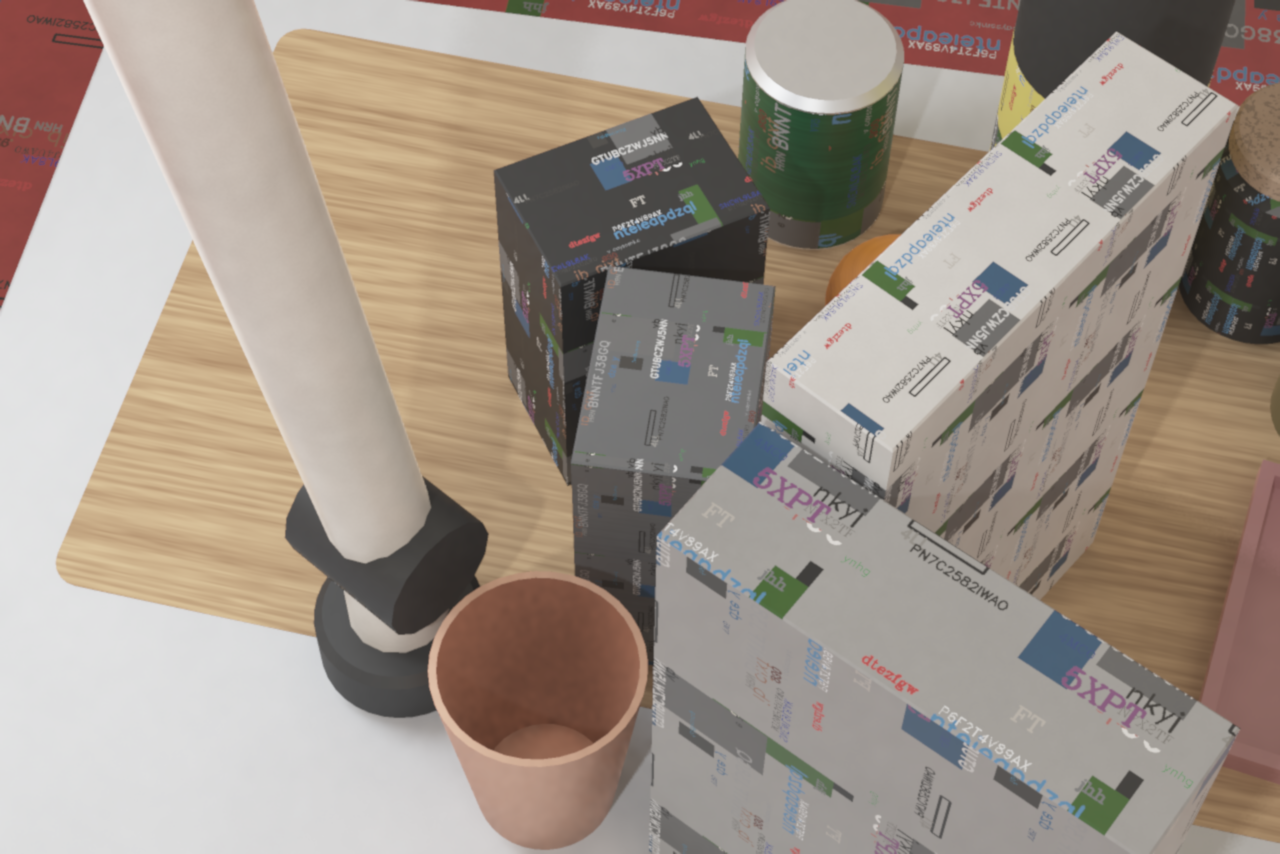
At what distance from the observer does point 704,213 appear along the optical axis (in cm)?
96.7

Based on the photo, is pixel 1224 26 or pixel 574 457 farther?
pixel 1224 26

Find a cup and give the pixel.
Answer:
(540, 702)

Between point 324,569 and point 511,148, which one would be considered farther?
point 511,148

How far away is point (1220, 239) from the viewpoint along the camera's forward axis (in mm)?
1075

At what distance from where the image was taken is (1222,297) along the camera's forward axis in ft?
3.603

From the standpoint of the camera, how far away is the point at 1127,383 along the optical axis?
0.928 meters

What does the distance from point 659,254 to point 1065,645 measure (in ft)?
0.998

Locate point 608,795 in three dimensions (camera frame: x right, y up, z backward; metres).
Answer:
(-0.013, -0.151, -0.955)

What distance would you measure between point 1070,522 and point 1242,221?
17.0 cm

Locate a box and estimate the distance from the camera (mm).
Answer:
(1016, 321), 758 mm

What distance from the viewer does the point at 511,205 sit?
973 mm

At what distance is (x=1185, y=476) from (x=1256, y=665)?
0.102m

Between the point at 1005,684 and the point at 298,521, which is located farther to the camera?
the point at 298,521

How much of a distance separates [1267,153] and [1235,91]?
1.136 m

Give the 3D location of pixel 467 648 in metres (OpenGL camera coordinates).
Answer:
(-0.069, -0.089, -0.936)

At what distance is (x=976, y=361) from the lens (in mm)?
749

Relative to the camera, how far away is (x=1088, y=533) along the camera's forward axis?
40.98 inches

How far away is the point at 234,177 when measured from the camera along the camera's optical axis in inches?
26.90
